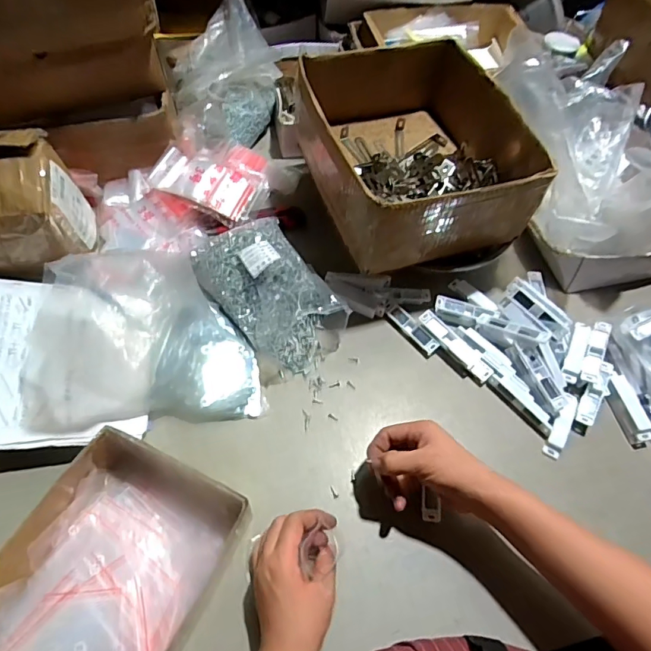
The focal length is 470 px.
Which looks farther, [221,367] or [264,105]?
[264,105]

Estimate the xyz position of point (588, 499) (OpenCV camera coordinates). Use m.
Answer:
(0.308, 0.204, 0.558)

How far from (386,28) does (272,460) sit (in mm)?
810

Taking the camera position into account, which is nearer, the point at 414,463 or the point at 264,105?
the point at 414,463

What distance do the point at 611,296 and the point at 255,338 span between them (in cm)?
54.1

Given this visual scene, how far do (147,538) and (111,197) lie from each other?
0.50 m

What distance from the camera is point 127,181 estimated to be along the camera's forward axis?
2.448ft

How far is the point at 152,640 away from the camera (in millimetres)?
429

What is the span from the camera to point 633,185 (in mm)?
670

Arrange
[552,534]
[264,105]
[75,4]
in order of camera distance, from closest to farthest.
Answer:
[552,534] < [75,4] < [264,105]

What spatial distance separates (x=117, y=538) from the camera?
1.576 ft

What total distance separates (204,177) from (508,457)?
57.2 centimetres

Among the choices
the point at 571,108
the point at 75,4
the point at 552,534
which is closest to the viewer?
the point at 552,534

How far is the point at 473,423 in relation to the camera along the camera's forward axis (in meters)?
0.60

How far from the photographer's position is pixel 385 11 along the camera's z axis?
87.6 centimetres

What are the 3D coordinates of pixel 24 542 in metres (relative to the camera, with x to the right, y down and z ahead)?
(-0.279, 0.201, 0.437)

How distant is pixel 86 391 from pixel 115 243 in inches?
9.34

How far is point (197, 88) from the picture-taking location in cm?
77.1

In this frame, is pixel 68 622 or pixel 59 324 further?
pixel 59 324

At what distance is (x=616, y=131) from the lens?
688 mm

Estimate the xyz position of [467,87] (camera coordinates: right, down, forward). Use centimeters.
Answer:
(20.7, -34.9, 69.8)

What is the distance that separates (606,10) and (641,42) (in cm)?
10.6

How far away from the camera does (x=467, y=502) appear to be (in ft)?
1.49
